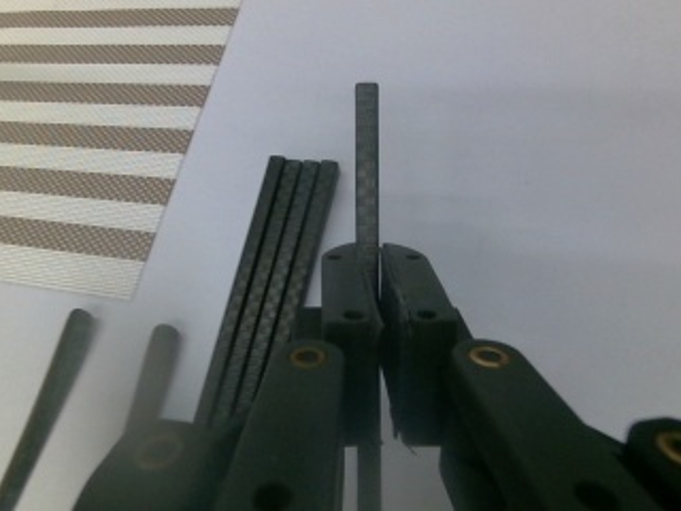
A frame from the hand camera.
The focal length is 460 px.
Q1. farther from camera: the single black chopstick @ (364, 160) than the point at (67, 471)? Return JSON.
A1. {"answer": false}

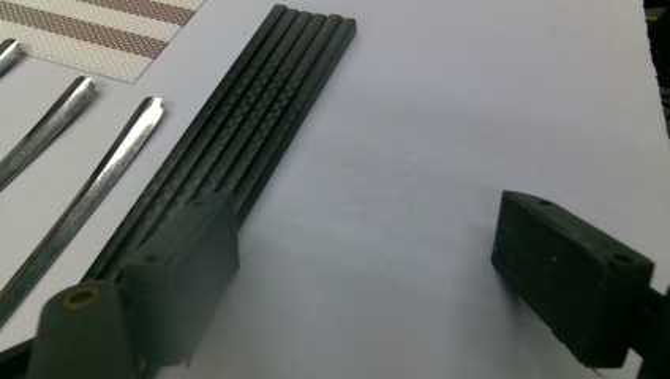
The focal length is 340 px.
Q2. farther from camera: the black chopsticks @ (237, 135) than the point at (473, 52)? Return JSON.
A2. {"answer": false}

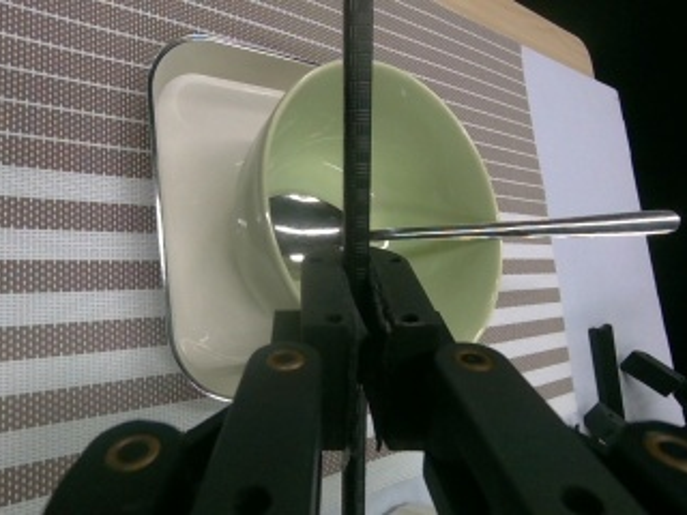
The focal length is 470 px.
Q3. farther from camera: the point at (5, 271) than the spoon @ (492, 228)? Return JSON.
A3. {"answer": false}

